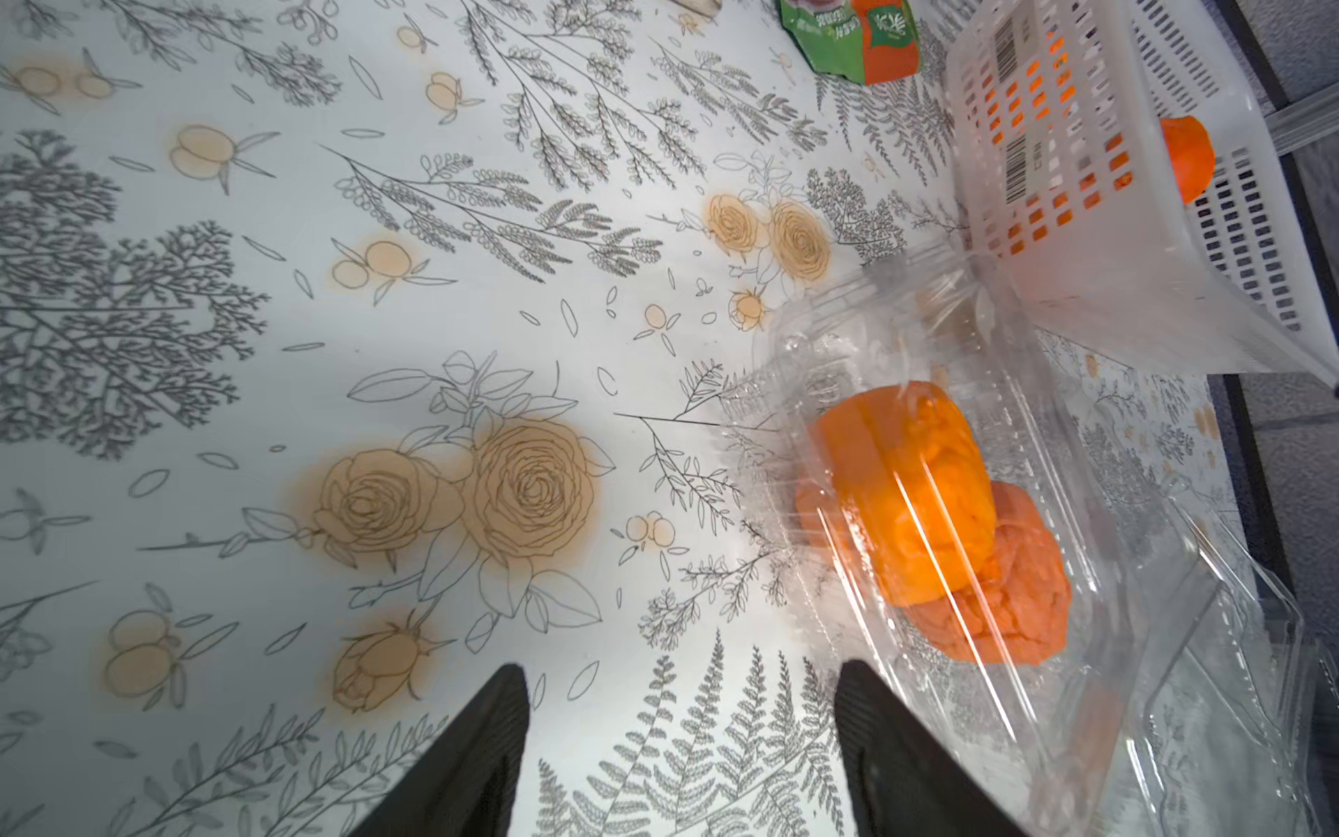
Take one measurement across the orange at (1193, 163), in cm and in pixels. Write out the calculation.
True span: about 6.1 cm
Edge pixels: (1181, 117), (1202, 193)
Span in the image = sqrt((1202 - 1181)^2 + (193 - 117)^2) = 79 px
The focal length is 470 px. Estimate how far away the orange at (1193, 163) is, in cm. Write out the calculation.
Distance from the camera = focal length * true span / span in the image = 470 * 6.1 / 79 = 36.3 cm
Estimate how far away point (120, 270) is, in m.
0.11
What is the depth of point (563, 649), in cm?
14.3
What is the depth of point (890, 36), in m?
0.30
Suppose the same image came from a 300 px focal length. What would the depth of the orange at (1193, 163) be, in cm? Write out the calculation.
Distance from the camera = focal length * true span / span in the image = 300 * 6.1 / 79 = 23.2 cm
